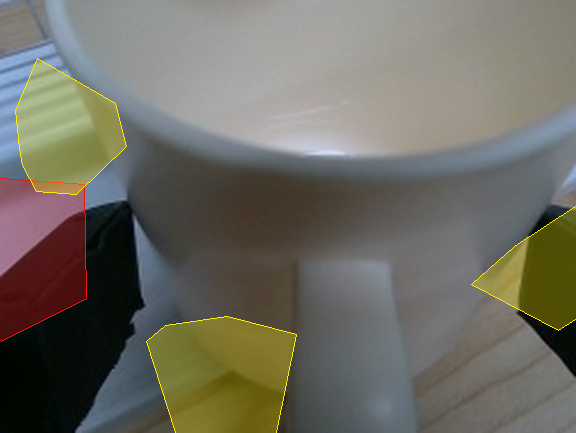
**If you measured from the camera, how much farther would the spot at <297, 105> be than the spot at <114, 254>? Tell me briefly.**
Estimated 6.2cm.

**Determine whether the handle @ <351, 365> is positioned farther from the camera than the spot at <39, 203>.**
Nope

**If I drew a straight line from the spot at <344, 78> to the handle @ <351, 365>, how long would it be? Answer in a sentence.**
They're about 10.6cm apart.

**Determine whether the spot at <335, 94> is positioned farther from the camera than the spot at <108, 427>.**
Yep

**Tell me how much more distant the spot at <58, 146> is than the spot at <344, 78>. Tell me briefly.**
2.5cm more distance.

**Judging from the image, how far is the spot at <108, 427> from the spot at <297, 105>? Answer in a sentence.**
That's roughly 10.2cm.

